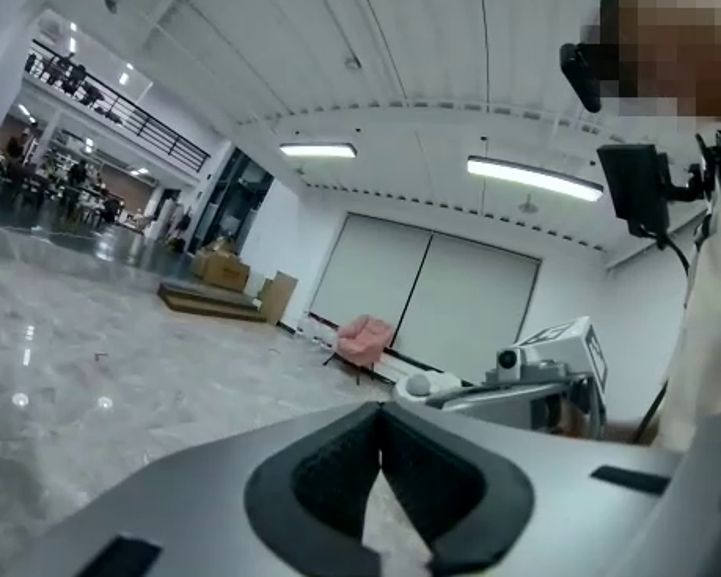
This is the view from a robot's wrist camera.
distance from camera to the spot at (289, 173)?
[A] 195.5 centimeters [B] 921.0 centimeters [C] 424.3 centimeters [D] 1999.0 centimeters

C

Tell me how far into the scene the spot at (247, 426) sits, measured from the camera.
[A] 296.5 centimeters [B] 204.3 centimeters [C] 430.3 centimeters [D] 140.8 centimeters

D

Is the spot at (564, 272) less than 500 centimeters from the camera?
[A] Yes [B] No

A

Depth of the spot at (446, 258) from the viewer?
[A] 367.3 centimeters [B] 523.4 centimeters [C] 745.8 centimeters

A

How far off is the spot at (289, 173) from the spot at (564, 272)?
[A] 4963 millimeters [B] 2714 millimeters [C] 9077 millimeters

A

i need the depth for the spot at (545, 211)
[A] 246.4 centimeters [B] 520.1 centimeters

A

